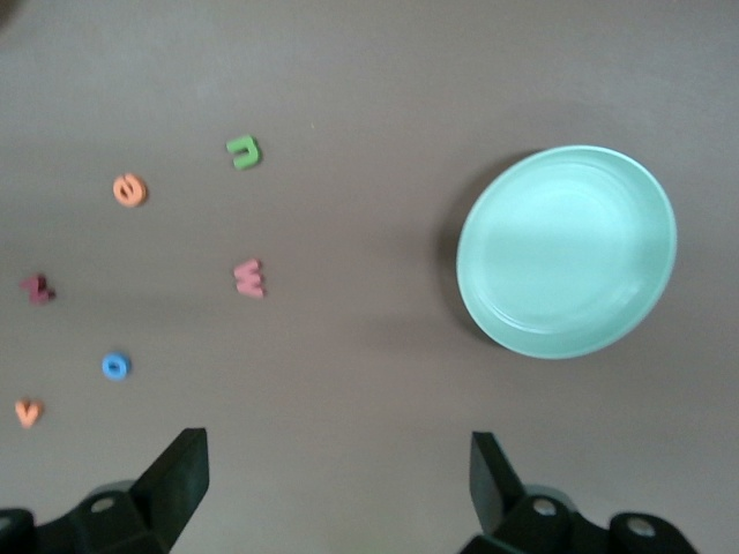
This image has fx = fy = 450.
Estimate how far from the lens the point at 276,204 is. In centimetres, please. The point at 276,204 sits about 41.0 cm away.
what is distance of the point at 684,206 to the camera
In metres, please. The point at 684,206 sits about 0.417 m away.
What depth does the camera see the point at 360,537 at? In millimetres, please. Estimated at 527 mm.
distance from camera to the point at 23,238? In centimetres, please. The camera is 41.6 cm from the point at 23,238.
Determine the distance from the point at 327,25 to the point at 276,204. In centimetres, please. approx 15.6 cm
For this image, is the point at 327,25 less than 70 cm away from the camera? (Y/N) Y
